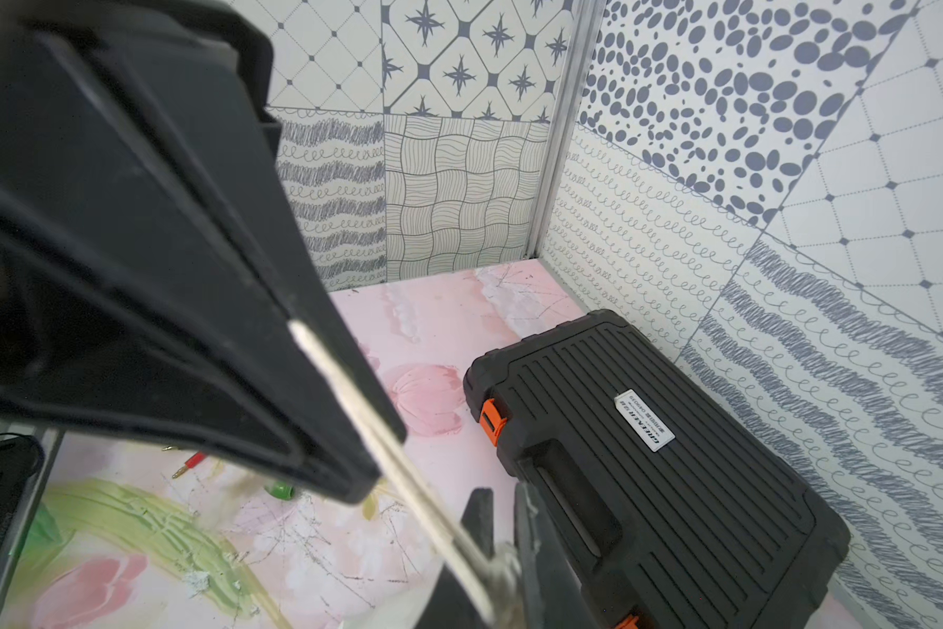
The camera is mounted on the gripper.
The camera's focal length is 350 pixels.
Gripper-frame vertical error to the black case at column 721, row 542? down 248 millimeters
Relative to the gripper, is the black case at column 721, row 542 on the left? no
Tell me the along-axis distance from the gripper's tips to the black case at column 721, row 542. 145 millimeters
